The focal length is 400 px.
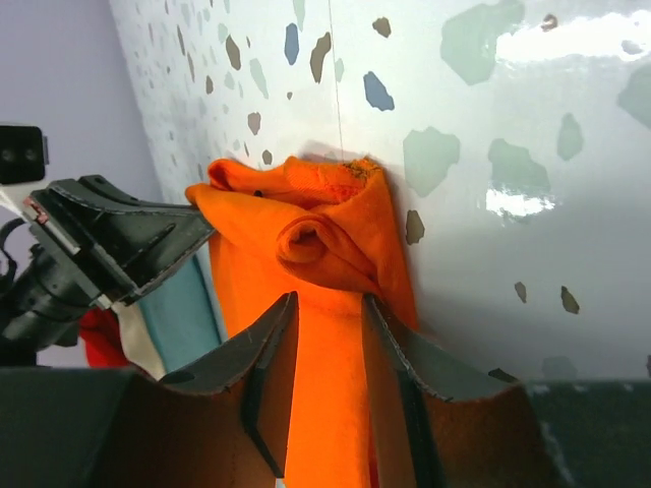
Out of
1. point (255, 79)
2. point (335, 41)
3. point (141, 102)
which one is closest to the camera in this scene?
point (335, 41)

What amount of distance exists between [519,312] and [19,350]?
14.78 inches

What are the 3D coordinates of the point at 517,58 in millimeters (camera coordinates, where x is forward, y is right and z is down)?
(80, 37, -39)

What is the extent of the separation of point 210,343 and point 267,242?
17.16 inches

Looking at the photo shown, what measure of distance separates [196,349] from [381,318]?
1.630 feet

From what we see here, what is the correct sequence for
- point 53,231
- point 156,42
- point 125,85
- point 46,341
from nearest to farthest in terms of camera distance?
point 53,231, point 46,341, point 156,42, point 125,85

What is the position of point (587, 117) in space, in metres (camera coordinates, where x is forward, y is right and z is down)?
(0.073, 0.047, -0.024)

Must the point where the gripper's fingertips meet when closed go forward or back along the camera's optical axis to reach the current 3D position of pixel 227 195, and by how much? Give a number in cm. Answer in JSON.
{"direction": "forward", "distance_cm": 7.4}

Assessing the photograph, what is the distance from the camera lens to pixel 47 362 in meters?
0.68

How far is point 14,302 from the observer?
0.30 metres

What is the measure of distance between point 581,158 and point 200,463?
0.267 ft

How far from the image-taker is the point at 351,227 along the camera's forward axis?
0.435 feet

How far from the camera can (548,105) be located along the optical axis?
78mm

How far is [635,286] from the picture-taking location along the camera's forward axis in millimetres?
74

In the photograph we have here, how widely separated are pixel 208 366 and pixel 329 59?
10.9 cm

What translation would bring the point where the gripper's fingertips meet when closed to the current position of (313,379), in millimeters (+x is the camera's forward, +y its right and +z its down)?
(36, -8, 42)

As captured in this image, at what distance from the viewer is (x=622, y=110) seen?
0.221 ft

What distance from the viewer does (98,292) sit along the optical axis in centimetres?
27.7

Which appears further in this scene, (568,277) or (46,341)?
(46,341)

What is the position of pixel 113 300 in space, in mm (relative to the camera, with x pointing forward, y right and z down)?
(277, -153, 35)

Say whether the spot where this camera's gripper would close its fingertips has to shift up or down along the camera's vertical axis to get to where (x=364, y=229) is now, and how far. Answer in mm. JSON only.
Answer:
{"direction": "up", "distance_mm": 25}

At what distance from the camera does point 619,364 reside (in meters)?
0.08

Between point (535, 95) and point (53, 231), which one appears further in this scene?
point (53, 231)

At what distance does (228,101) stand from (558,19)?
0.668ft

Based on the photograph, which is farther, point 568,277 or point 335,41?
point 335,41

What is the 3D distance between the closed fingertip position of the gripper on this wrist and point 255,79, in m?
0.12

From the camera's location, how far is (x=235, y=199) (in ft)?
0.69
